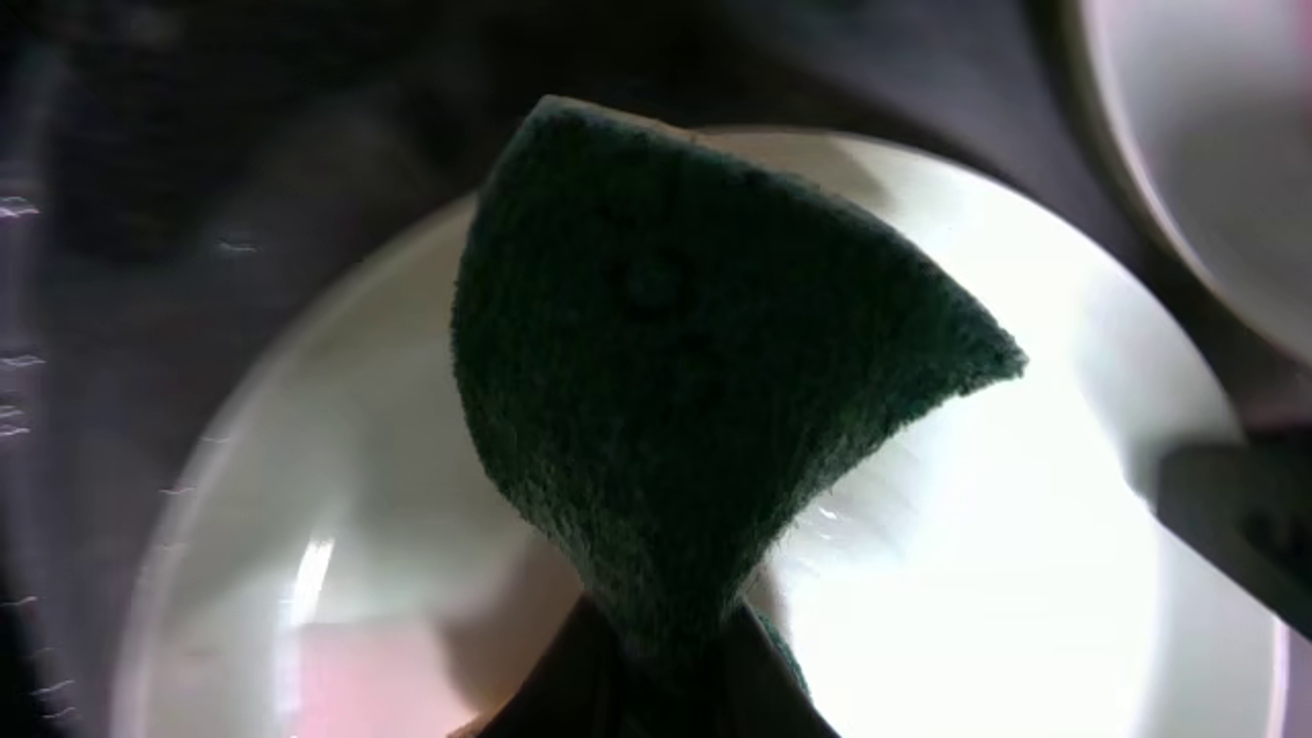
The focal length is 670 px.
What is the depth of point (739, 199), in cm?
7.5
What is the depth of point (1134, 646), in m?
0.135
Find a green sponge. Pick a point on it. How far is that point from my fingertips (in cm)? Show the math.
Where the fingertips would meet: at (653, 605), depth ≈ 9.5 cm
Green sponge: at (698, 370), depth ≈ 7.3 cm
Ahead = object depth - fingertip depth = 7.3 - 9.5 = -2.2 cm
Right of the fingertips ≈ 0.5 cm
Down from the fingertips ≈ -3.4 cm
Straight-line distance = √(ahead² + right² + down²) = √((-2.2)² + 0.5² + (-3.4)²) = 4.1 cm
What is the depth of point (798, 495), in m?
0.075
